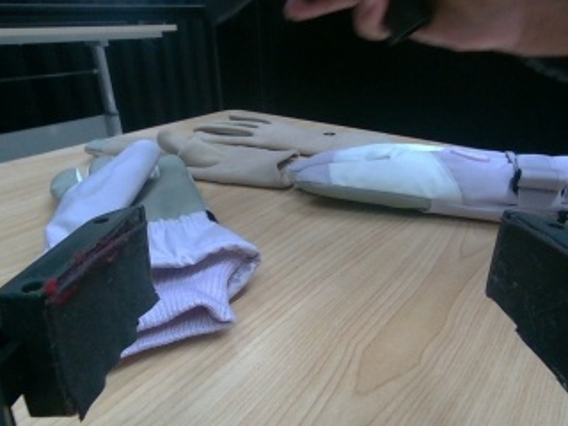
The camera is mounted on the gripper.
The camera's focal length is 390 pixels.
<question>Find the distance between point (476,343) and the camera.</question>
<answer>0.179 m.</answer>
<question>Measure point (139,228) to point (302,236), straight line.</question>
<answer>0.187 m.</answer>
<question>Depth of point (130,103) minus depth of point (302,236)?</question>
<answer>1.335 m.</answer>
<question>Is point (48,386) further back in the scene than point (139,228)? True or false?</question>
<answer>False.</answer>
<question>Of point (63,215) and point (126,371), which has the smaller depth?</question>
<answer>Point (126,371).</answer>
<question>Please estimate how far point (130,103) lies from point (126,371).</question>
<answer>1.634 m.</answer>
